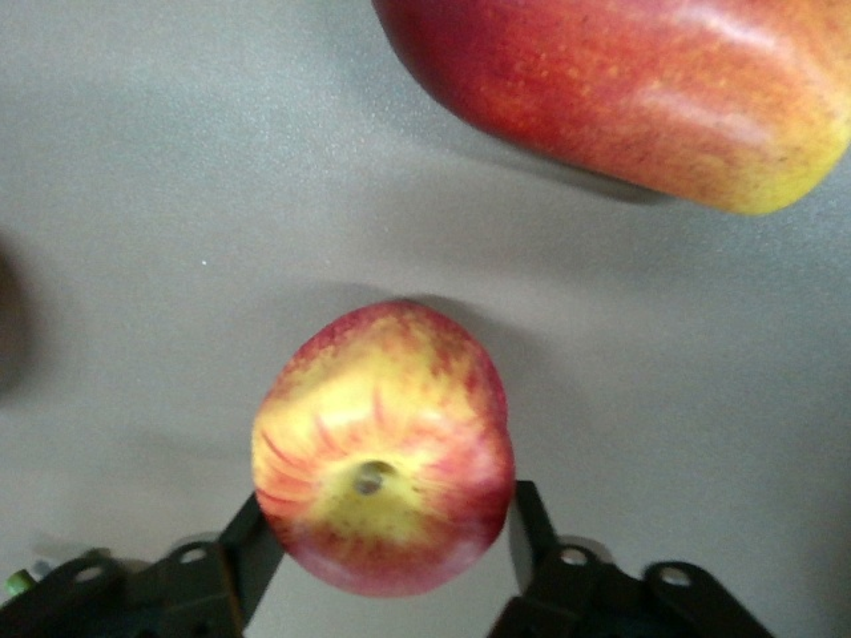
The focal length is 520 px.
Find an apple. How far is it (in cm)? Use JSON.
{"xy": [382, 457], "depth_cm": 11.7}
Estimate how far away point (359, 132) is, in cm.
15.7
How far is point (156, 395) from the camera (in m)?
0.19
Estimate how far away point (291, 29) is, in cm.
15.1
